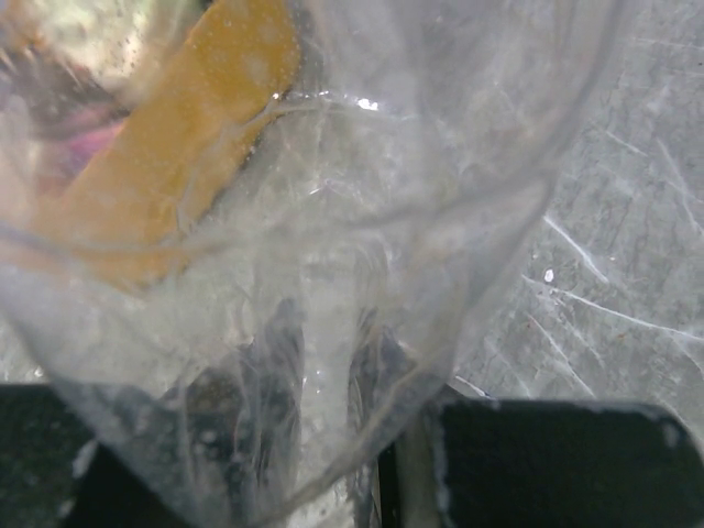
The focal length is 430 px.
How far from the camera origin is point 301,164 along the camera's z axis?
0.351m

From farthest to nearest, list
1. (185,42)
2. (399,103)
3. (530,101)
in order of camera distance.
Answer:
(399,103) > (530,101) > (185,42)

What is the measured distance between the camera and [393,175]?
32.3cm

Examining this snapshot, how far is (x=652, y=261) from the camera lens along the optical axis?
0.255 meters

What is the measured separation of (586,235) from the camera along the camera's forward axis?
0.891 feet

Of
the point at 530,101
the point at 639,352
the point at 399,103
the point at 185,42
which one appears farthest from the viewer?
the point at 399,103

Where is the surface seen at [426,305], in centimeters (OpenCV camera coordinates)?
(4.9, 2.5, 28.2)

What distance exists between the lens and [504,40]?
328 millimetres

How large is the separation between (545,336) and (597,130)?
0.501 feet

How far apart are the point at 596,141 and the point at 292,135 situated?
228 millimetres

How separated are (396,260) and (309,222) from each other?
0.245 feet

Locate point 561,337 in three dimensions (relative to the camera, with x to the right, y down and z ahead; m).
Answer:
(0.125, 0.042, 0.254)

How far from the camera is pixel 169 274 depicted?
31.9cm

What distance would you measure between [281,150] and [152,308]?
161mm

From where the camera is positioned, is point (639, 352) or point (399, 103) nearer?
point (639, 352)

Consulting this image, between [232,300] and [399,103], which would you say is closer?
[232,300]

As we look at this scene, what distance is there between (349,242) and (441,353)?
0.332 ft

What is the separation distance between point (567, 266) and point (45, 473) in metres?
0.283

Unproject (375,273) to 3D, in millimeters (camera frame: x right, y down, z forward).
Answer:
(17, 5, 299)

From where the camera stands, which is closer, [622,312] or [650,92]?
[622,312]

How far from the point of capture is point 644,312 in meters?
0.246

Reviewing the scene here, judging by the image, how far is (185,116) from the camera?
0.309m

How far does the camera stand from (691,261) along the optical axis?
0.819 ft
